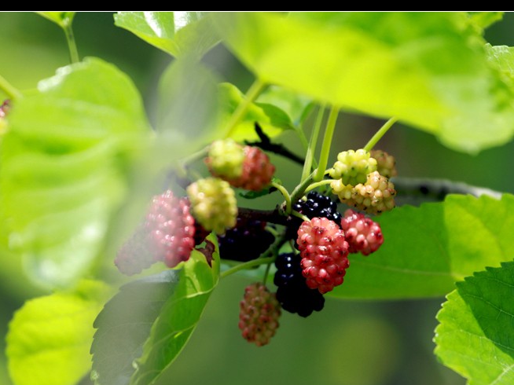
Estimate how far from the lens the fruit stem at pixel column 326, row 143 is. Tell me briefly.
Roughly 28.4 centimetres from the viewpoint.

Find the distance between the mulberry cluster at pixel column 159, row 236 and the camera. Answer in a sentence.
The mulberry cluster at pixel column 159, row 236 sits about 26.6 centimetres away.

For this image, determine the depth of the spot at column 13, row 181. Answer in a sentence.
I'd estimate 23.0 centimetres.

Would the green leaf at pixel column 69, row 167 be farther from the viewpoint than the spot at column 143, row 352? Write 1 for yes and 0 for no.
0

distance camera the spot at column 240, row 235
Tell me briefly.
Approximately 32.8 centimetres.

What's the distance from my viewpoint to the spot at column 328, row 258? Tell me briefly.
Maybe 28.9 centimetres.

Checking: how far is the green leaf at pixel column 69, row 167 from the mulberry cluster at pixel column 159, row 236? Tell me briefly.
Estimated: 4.0 centimetres.

